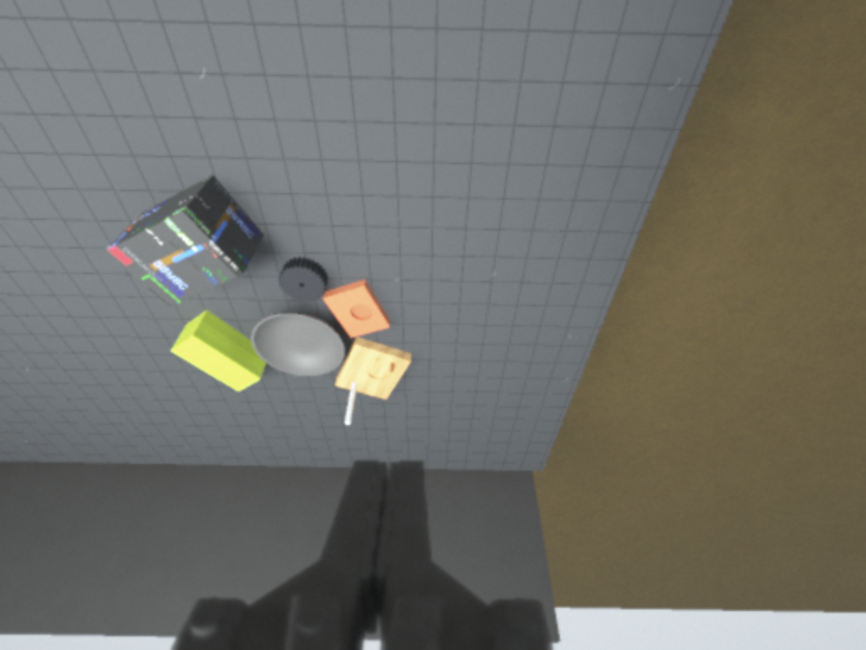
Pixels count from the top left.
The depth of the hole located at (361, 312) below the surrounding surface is 0.2 inches.
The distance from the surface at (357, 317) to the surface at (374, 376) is 4.3 inches.
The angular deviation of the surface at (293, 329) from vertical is 90 deg.
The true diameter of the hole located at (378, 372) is 1.1 inches.
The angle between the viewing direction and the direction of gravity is 44 deg.
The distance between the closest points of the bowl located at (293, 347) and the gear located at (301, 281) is 0.6 inches.
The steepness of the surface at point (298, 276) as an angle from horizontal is 1 deg.
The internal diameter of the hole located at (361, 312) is 1.0 inches.
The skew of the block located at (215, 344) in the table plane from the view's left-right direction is 54 deg.
